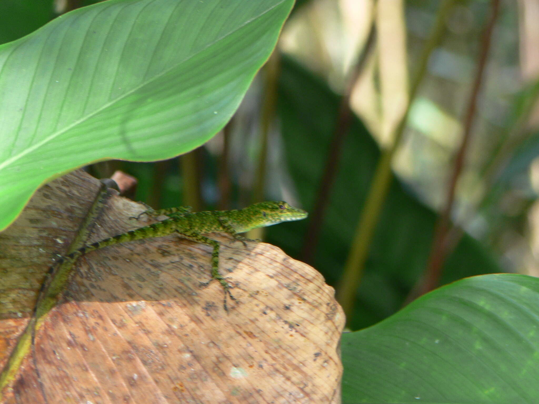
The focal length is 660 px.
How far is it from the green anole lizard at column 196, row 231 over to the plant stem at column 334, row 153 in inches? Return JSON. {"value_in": 3.9}
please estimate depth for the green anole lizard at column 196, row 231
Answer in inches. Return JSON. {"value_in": 7.7}
